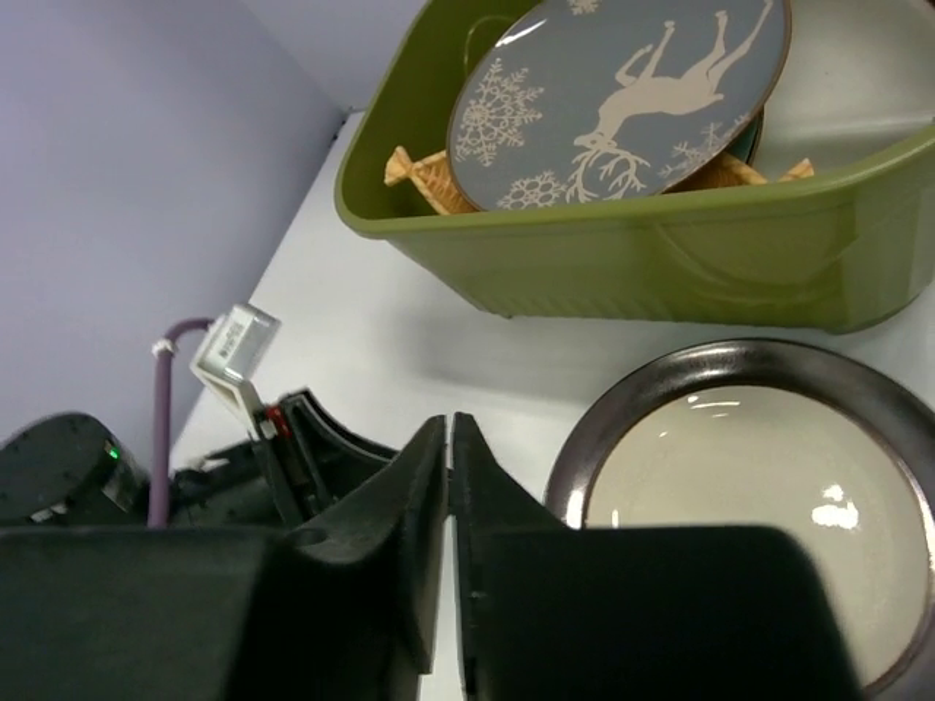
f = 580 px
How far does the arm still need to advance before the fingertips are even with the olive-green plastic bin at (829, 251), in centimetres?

12.4 cm

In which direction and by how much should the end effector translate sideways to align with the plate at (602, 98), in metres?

0.090 m right

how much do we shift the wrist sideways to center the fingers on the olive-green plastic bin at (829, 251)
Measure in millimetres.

172 mm right

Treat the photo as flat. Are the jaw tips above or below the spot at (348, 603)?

above

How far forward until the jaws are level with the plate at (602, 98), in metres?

0.276 m

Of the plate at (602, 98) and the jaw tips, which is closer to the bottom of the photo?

the jaw tips

